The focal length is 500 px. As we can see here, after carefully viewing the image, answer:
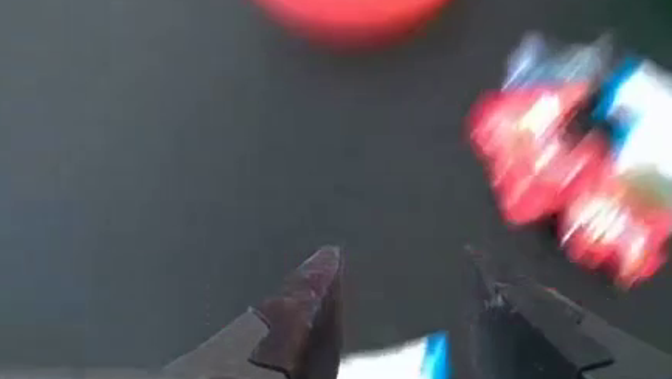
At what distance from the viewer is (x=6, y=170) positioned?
0.898 feet

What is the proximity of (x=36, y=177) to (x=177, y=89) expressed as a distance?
8.8 centimetres

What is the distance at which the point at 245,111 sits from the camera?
0.973ft

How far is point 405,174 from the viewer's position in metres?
0.306

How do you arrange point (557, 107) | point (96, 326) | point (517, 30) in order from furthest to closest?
point (517, 30)
point (557, 107)
point (96, 326)

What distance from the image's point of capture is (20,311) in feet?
0.870

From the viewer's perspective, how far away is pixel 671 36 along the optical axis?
34.8cm

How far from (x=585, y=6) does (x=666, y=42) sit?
67 mm

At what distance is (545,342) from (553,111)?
266 mm

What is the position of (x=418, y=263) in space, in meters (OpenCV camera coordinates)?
(0.050, 0.044, 0.300)

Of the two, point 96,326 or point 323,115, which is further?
point 323,115

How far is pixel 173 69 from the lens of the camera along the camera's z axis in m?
0.294

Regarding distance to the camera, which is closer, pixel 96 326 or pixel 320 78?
pixel 96 326

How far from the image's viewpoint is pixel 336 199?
0.975 ft

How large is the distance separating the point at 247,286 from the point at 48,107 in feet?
0.480

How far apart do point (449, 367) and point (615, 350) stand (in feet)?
0.808

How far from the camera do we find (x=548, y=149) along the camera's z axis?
0.976 ft

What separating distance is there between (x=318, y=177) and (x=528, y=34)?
0.173 m

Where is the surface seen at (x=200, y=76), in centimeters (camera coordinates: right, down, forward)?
(-7.8, -6.5, 29.5)

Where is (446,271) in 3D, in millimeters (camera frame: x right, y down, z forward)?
(67, 49, 301)

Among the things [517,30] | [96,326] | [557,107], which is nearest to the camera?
[96,326]

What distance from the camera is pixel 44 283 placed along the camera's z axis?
268 mm
